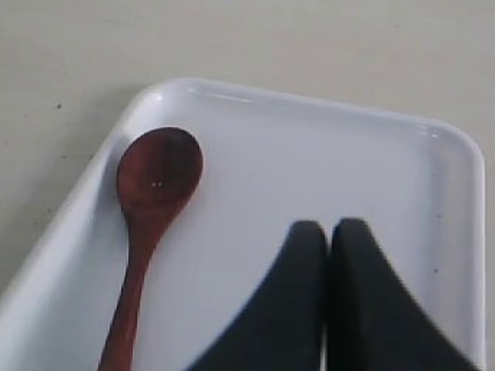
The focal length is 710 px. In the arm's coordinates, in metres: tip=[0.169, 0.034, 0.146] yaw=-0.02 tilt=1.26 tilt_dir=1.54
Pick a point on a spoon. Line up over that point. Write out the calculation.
Spoon: at (136, 269)
Where the gripper would land: below the image
Gap right in the image ≈ -0.082 m
Gap up in the image ≈ 0.130 m
Image right, in the arm's axes = (cos(yaw), sin(yaw)) = (cos(-0.02), sin(-0.02)) = (1.000, -0.020)
Image up, in the arm's axes = (-sin(yaw), cos(yaw)) = (0.020, 1.000)
Move = gap right · image right + gap up · image up = -0.082 · (1.000, -0.020) + 0.130 · (0.020, 1.000) = (-0.079, 0.132) m
Target = tip + move = (0.169, 0.034) + (-0.079, 0.132) = (0.090, 0.166) m
Length of the move = √((-0.079)² + 0.132²) = 0.154 m
Lined up before the move (within 0.02 m)? 0.154 ≥ 0.02, so no
